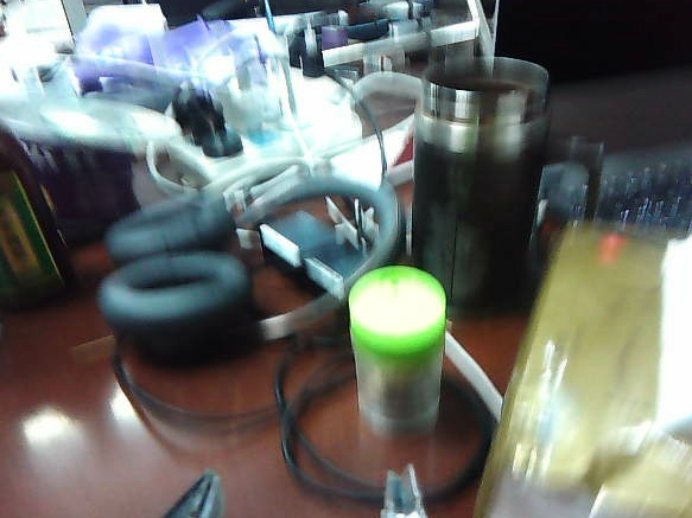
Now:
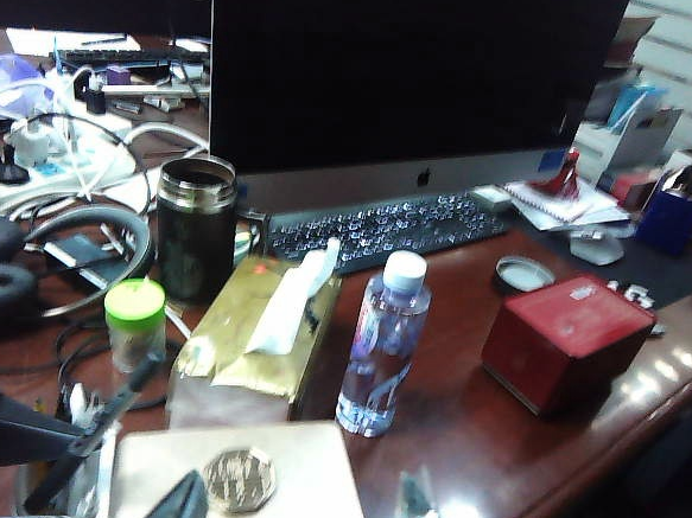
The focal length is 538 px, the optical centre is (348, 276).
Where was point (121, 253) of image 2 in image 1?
[356, 237]
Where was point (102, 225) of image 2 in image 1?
[329, 198]
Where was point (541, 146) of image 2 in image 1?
out of view
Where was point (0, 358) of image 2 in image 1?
[201, 398]
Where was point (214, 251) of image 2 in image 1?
[507, 217]
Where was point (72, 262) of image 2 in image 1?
[295, 250]
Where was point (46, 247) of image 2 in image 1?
[262, 232]
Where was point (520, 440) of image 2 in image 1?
out of view
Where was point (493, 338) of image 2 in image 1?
out of view
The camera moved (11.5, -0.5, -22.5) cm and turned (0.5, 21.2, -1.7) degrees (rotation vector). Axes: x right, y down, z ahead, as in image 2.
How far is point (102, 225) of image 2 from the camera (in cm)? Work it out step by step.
Match in image 1: (329, 198)
Lens distortion: small
Corrected for the turn = (329, 198) rotated by (-0.5, -21.2, 1.7) degrees = (120, 193)
Disparity in y = 193 − 225 = -32 px
Pixels from centre = 193 − 276 = -83 px
Depth = (focal length × move down − pixels from centre × move ahead) / disparity = (538 × (-0.5) − (-83) × (-22.5)) / (-32) = (-269 − 1867.5) / (-32) = -2136.5 / (-32) = 66.8 cm
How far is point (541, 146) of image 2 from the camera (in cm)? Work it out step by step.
Match in image 1: out of view, so can't triangulate
Depth by eye ≈ 91.5 cm
